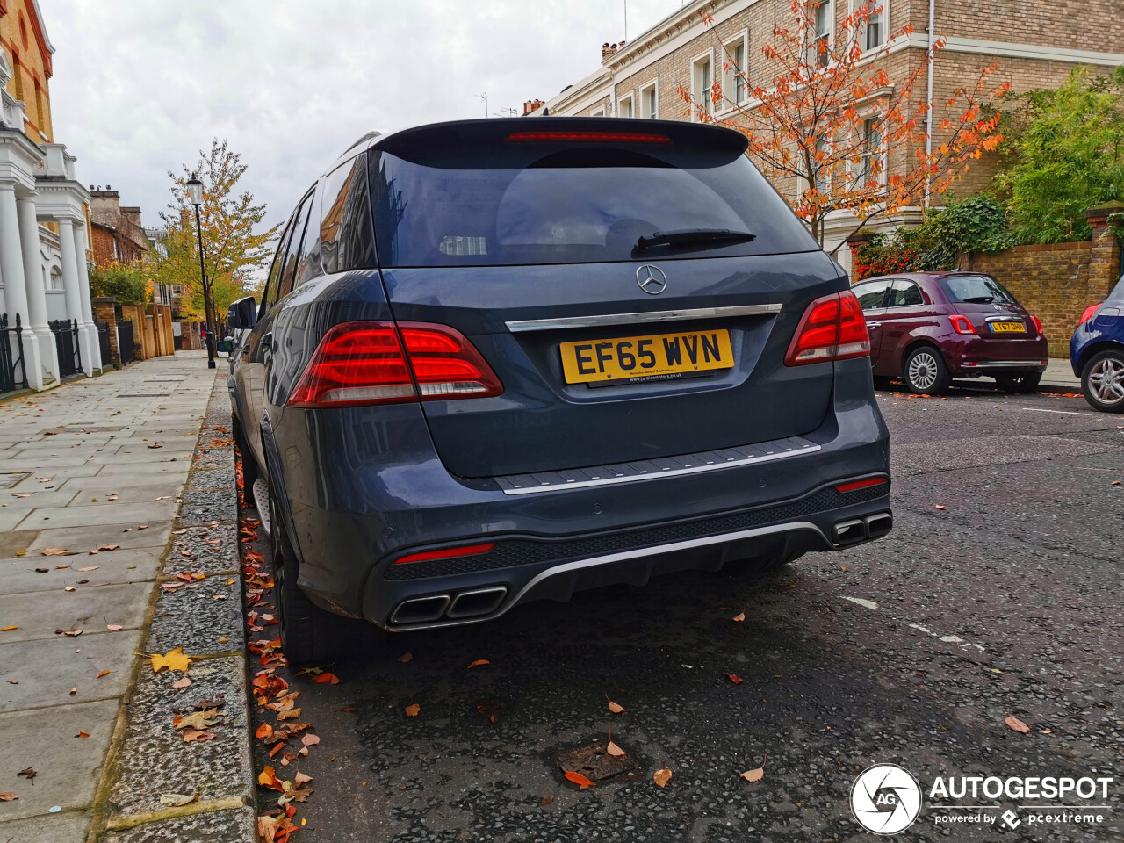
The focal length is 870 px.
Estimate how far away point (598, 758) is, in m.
2.449
